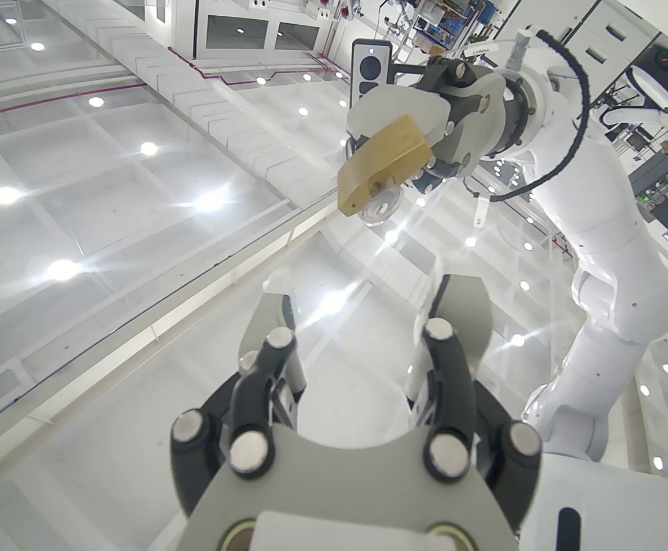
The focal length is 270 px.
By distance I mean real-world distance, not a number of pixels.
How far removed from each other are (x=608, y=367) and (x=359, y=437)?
111.97 inches

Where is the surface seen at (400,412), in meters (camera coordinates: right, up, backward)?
(0.770, -1.554, -3.055)

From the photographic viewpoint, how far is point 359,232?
4.166 metres

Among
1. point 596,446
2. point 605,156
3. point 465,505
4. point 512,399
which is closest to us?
point 465,505

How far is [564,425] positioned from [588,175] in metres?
0.383

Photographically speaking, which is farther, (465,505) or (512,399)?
(512,399)

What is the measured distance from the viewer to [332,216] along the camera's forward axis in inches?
157.28

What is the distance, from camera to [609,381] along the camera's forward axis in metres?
0.368

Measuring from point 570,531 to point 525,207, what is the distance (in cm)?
661.1

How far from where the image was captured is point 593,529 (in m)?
0.249

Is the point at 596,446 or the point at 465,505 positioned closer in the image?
the point at 465,505

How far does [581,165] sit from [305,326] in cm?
316.8

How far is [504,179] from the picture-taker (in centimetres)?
522.2

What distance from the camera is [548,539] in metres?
0.257

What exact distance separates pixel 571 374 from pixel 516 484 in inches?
19.19

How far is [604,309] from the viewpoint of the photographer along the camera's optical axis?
356mm

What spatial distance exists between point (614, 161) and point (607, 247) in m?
0.102

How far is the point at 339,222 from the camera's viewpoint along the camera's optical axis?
409.4 cm

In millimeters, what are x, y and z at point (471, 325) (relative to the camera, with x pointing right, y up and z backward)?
(50, -18, -95)

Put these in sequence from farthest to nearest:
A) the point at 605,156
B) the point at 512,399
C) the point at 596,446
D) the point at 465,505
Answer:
the point at 512,399 > the point at 596,446 > the point at 605,156 > the point at 465,505

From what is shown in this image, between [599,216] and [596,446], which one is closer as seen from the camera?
[599,216]

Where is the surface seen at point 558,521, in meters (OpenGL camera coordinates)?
(0.251, -0.277, -0.269)

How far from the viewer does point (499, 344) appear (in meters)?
4.106
